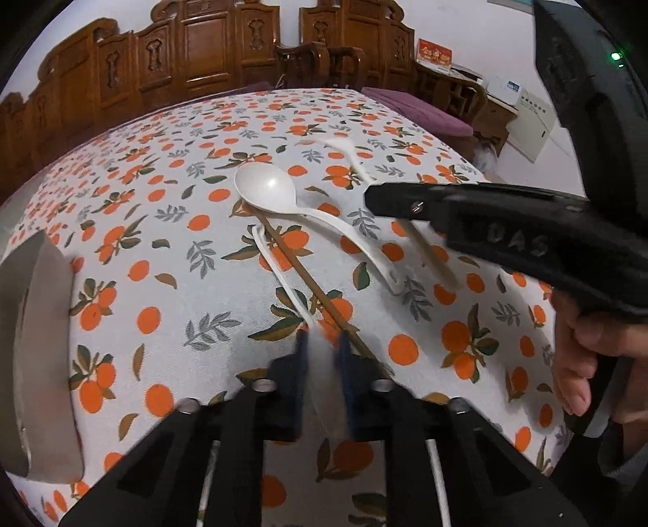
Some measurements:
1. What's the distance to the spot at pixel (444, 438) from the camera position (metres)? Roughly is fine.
0.06 m
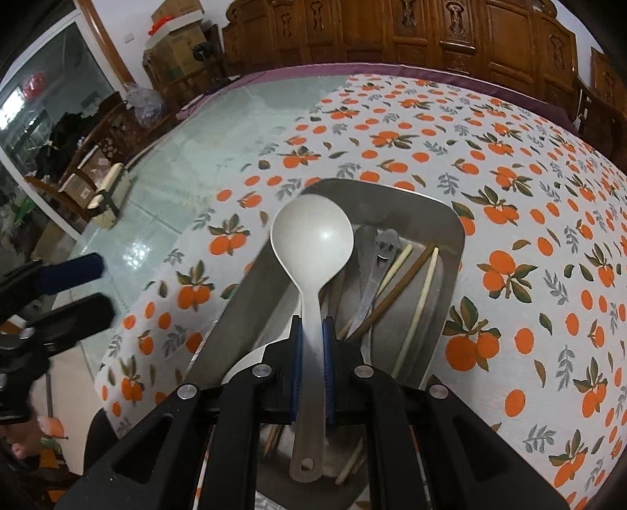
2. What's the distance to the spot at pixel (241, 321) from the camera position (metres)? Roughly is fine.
0.16 m
